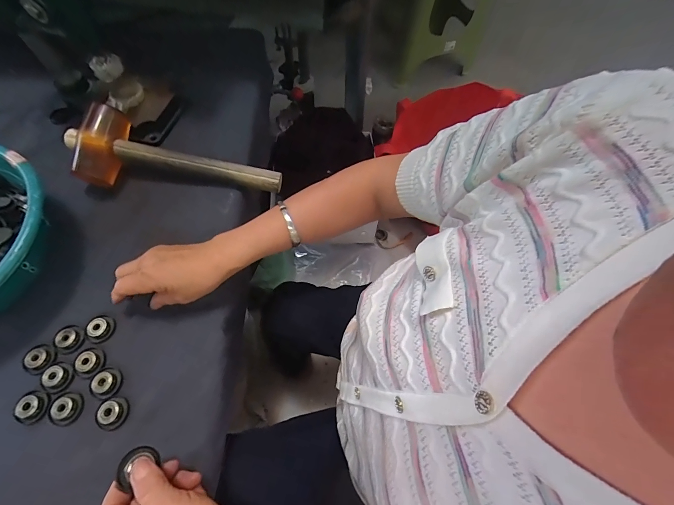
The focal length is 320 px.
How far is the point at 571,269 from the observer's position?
16.8cm

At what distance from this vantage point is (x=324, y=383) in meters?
0.810

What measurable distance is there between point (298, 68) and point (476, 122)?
0.919m

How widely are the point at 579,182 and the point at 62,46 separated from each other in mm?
650

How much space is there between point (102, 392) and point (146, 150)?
0.314m

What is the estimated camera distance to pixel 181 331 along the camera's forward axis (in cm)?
39.5

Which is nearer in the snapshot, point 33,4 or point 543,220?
point 543,220

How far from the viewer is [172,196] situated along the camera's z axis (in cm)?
47.4

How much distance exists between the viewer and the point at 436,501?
0.217 metres

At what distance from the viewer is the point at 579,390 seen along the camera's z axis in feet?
0.501

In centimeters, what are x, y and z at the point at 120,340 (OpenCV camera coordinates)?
(-25.8, 10.4, 38.3)

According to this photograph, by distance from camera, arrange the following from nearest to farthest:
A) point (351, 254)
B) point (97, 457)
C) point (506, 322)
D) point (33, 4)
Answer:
1. point (506, 322)
2. point (97, 457)
3. point (33, 4)
4. point (351, 254)

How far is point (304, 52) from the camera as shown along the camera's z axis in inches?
37.59

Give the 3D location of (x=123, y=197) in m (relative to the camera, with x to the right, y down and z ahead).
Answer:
(-0.315, -0.081, 0.474)

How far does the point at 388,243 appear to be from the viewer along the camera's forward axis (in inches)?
39.51

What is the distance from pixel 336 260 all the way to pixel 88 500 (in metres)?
0.658

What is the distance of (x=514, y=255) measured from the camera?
0.200 metres

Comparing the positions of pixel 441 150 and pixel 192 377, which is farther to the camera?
pixel 192 377

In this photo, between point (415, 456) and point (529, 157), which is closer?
point (529, 157)

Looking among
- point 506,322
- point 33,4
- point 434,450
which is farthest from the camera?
point 33,4

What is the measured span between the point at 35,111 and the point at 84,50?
0.551 feet

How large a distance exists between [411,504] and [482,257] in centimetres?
18.9

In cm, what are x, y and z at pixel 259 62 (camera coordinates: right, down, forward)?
(-18.8, -46.1, 78.1)
